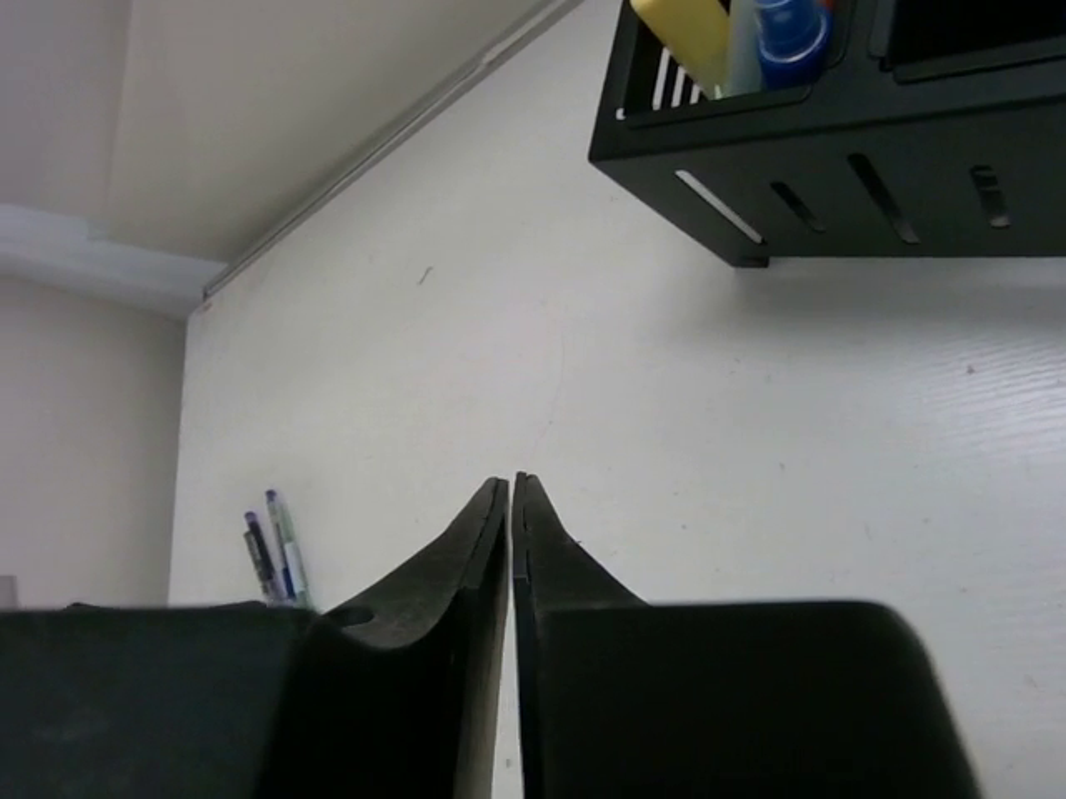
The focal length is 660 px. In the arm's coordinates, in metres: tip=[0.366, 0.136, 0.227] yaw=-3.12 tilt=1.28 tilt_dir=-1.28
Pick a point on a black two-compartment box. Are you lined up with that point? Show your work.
Black two-compartment box: pixel (923, 148)
Where the gripper would land if it went straight down: (827, 544)
Offset right in the image: about 0.081 m
Offset up in the image: about 0.102 m
Image right, in the arm's axes = (cos(yaw), sin(yaw)) = (cos(-3.12), sin(-3.12)) = (-1.000, -0.022)
Image up, in the arm's axes = (-sin(yaw), cos(yaw)) = (0.022, -1.000)
Move = offset right * image right + offset up * image up = 0.081 * (-1.000, -0.022) + 0.102 * (0.022, -1.000) = (-0.079, -0.104) m
New position = tip + move = (0.366, 0.136) + (-0.079, -0.104) = (0.287, 0.032) m
Distance to move = sqrt((-0.079)^2 + (-0.104)^2) = 0.131 m
Lined up (within 0.02 m)? 0.131 >= 0.02, so no
